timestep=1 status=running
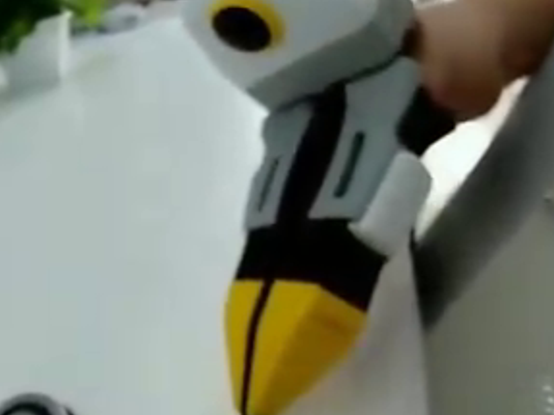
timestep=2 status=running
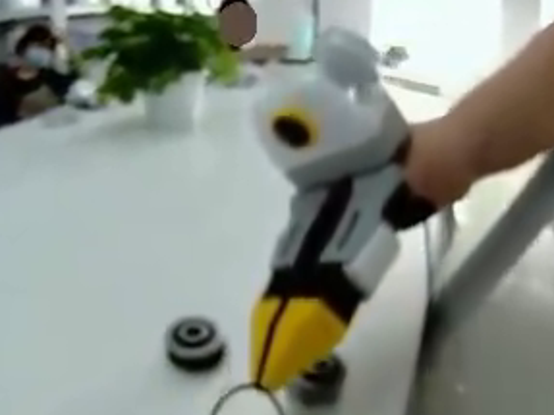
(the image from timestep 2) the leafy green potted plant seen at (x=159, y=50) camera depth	81 cm
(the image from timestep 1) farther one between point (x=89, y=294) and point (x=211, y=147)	Point (x=211, y=147)
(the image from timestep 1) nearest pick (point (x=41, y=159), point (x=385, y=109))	Point (x=385, y=109)
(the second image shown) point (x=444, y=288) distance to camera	36 cm
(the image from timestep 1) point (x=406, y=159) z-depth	13 cm
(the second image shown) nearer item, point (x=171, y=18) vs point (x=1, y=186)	Point (x=1, y=186)
